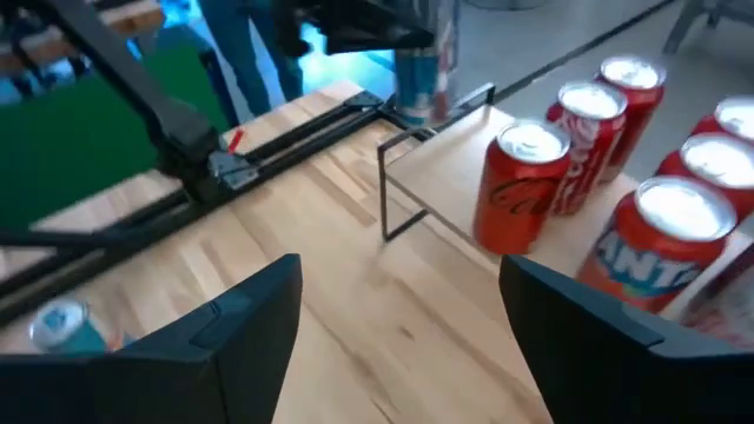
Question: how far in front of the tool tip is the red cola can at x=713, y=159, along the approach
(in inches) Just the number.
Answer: 6.9

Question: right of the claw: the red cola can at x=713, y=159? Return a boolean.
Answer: true

